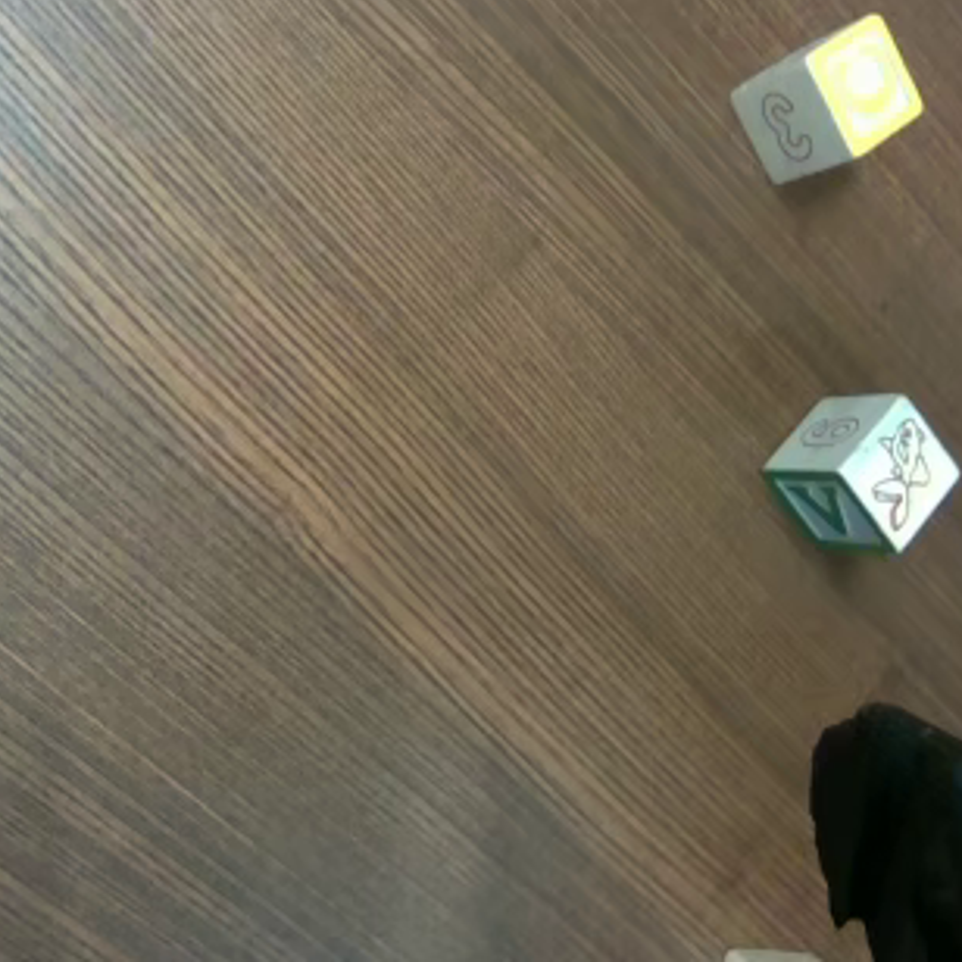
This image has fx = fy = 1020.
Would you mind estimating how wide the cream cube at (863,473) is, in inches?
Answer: About 1.6 inches, judging by the image.
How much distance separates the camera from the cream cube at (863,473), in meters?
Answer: I'd say 0.258 meters.
